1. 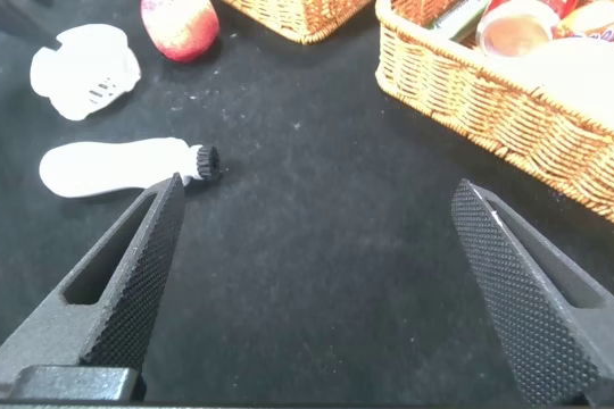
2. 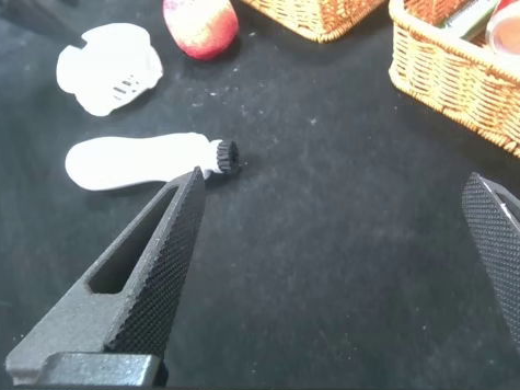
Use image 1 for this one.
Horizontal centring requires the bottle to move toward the right.
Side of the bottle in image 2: left.
